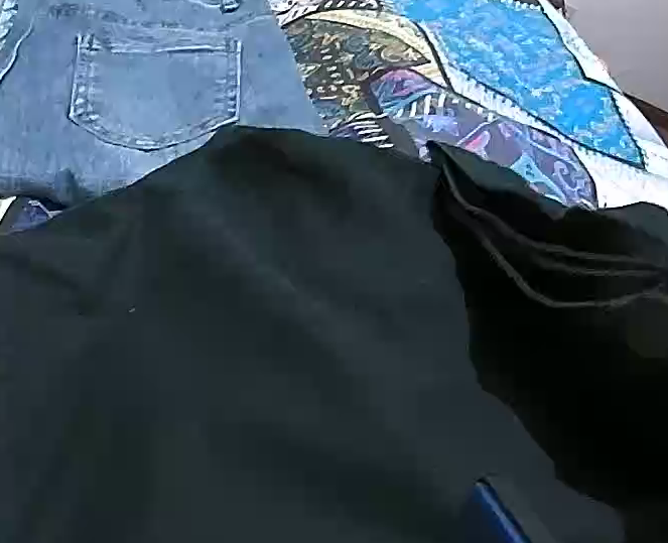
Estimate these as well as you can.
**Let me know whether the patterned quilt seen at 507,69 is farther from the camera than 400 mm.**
yes

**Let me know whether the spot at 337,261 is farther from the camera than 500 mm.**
no

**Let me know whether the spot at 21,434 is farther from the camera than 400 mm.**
no

